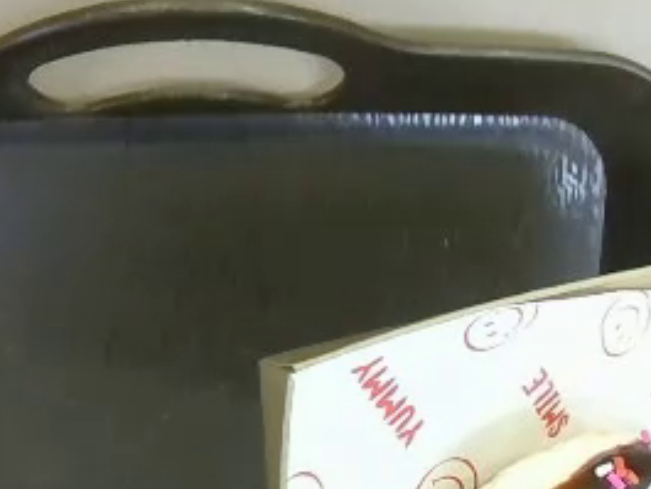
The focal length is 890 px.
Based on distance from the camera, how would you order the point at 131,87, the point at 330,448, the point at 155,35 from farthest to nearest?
the point at 131,87 → the point at 155,35 → the point at 330,448

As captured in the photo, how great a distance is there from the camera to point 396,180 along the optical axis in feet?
0.846

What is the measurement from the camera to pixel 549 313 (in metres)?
0.161

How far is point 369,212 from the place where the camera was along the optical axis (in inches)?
10.22

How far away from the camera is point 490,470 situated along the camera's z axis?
0.543 ft

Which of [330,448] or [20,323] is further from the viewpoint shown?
[20,323]

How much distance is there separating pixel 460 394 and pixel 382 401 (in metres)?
0.016

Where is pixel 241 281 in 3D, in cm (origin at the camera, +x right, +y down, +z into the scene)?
(-2.5, 1.1, 26.2)

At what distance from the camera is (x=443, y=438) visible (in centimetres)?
15.9

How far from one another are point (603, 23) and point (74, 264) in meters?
0.173

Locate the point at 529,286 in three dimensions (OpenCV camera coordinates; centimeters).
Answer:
(6.3, 1.2, 26.9)

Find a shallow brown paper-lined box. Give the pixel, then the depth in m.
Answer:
(497, 387), 0.161 m

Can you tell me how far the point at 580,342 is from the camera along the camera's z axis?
6.52 inches

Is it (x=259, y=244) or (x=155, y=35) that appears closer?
(x=155, y=35)

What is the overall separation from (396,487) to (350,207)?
0.116 metres

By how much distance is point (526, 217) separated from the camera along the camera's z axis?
0.264 meters

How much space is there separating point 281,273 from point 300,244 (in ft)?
0.035

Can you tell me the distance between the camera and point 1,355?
260 millimetres
